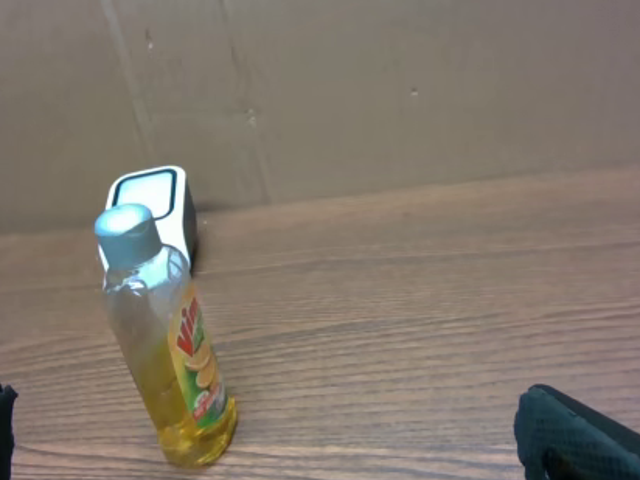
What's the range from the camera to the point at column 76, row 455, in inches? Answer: 13.0 in
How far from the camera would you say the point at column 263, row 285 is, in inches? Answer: 19.0 in
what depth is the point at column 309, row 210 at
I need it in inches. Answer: 24.1 in
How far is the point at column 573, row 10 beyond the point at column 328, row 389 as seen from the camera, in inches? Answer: 6.3 in
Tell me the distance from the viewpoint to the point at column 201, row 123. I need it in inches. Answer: 24.1 in
